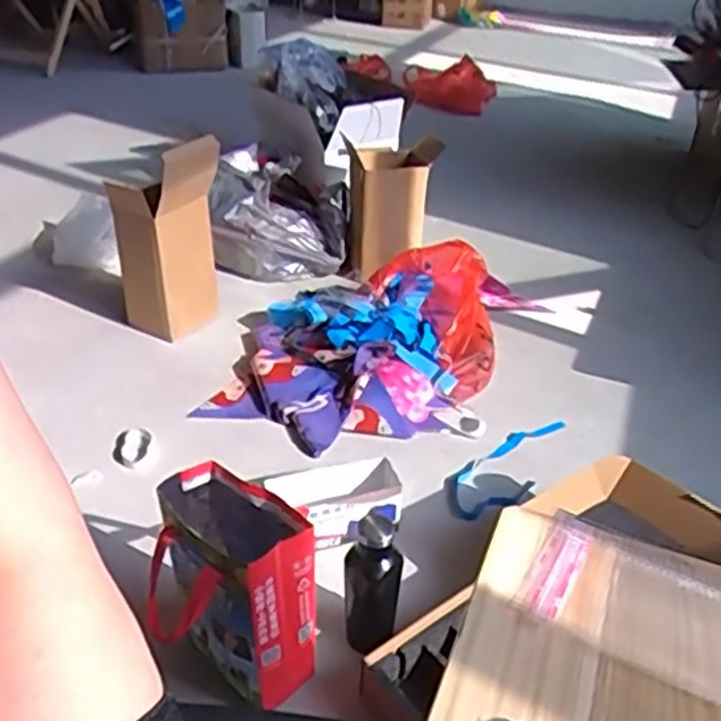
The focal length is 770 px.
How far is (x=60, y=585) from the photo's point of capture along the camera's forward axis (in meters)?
0.25

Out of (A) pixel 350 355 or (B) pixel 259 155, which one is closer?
(A) pixel 350 355

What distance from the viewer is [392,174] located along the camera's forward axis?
1.88 m

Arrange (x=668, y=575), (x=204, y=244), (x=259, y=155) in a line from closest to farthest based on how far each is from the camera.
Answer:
(x=668, y=575) < (x=204, y=244) < (x=259, y=155)

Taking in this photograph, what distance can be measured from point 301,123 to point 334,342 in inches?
34.60

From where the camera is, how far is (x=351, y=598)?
110.4cm

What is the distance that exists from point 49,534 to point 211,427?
4.200 ft

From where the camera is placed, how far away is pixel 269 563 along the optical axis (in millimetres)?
869

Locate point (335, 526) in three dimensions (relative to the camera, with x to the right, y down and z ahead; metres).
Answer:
(-0.038, 0.260, 1.209)

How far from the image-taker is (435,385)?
1.51m

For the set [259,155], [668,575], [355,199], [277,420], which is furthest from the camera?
[259,155]

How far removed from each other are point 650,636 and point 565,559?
0.08 meters

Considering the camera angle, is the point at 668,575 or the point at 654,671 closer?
the point at 654,671

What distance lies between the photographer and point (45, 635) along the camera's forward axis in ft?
0.81

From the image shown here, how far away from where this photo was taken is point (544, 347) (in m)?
1.80

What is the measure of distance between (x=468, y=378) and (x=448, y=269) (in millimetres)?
269

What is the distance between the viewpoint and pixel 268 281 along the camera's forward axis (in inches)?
77.66

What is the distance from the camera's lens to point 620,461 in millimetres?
1212

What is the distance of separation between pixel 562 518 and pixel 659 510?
2.234ft

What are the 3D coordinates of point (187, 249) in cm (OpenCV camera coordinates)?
(-38.9, -24.9, 173.9)

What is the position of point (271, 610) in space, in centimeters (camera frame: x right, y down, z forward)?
(-10.5, 29.3, 90.7)

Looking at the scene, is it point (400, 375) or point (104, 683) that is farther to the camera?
point (400, 375)

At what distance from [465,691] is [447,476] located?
3.032 feet
